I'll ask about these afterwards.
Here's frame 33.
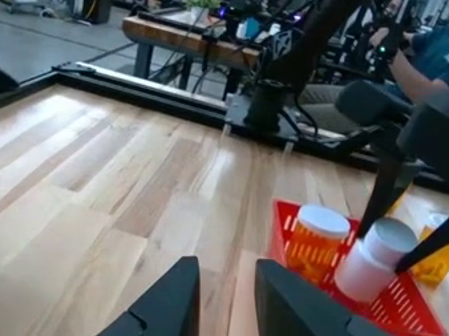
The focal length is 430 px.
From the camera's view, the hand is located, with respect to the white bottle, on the left.
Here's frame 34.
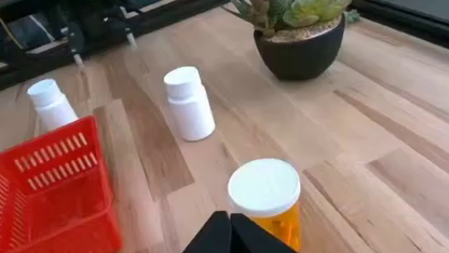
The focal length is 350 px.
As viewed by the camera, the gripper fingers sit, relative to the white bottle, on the right.
